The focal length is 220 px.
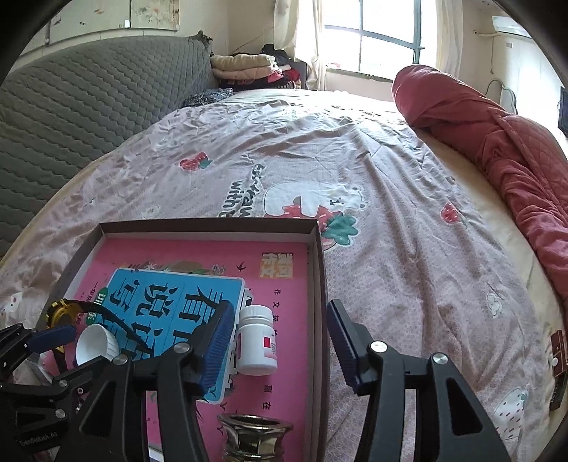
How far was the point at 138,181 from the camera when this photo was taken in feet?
1.181

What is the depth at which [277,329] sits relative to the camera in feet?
0.530

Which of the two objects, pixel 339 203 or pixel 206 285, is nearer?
pixel 206 285

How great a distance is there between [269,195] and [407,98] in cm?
75.2

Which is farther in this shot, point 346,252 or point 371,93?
point 371,93

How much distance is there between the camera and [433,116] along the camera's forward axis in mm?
543

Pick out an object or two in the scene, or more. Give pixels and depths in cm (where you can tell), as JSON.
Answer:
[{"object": "pink printed bedsheet", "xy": [390, 248], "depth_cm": 22.7}, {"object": "white pill bottle", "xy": [257, 341], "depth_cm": 13.0}, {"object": "box wall", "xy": [319, 284], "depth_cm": 16.8}, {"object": "rolled red quilt", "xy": [497, 141]}, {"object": "grey quilted headboard", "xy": [88, 92]}]

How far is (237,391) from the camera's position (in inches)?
4.99

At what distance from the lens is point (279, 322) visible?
6.54 inches

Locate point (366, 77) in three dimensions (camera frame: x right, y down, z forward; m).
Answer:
(1.001, -2.015, 1.831)

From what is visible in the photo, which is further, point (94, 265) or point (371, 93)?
point (371, 93)

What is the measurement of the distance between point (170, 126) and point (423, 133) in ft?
3.064

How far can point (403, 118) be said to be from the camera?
72.5 cm

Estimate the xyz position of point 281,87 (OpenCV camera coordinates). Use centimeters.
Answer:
(-0.1, -127.7, 138.0)

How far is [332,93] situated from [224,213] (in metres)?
1.354

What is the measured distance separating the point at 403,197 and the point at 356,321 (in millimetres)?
221

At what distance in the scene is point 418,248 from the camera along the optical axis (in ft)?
0.694

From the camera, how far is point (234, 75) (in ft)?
4.153
